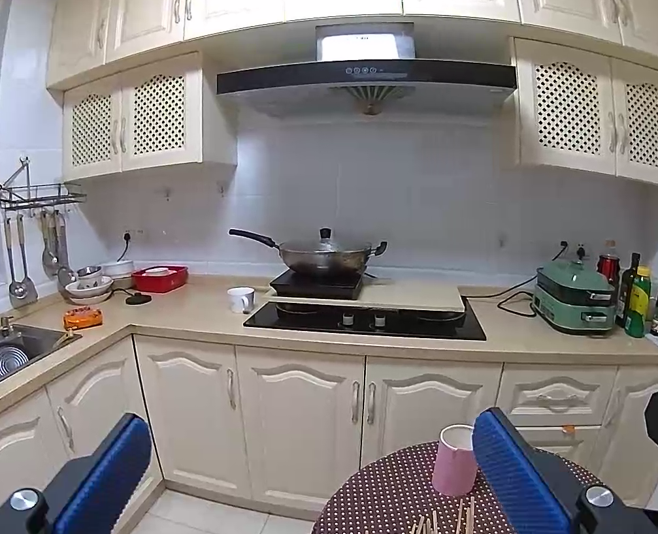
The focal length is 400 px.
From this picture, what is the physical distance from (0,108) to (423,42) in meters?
1.600

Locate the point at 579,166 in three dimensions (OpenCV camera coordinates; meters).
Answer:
(0.821, -0.346, 1.110)

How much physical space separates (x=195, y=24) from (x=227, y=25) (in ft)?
0.414

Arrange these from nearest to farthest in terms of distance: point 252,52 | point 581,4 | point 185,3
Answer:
point 581,4, point 185,3, point 252,52

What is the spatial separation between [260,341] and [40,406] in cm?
66.7

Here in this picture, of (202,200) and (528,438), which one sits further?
(202,200)

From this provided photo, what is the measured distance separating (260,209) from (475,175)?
88.7 cm

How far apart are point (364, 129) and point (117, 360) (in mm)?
1240

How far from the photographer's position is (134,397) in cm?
124.2

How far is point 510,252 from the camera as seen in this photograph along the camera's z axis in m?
1.506

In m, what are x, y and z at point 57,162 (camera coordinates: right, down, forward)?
(-1.186, -0.492, 1.445)

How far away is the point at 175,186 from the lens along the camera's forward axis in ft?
5.666

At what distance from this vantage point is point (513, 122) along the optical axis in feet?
3.806

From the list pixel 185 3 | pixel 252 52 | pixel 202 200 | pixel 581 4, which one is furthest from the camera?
pixel 202 200

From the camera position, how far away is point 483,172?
4.825ft

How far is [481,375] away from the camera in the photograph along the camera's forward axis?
1.049 meters

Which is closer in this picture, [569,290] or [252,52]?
[569,290]

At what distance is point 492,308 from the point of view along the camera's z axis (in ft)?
4.564

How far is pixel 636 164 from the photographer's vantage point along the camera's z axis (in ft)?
3.475

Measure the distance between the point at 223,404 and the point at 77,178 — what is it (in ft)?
3.789

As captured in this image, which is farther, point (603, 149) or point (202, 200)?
point (202, 200)

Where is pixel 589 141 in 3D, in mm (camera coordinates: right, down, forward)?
(860, -431, 1089)

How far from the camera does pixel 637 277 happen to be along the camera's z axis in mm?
1065
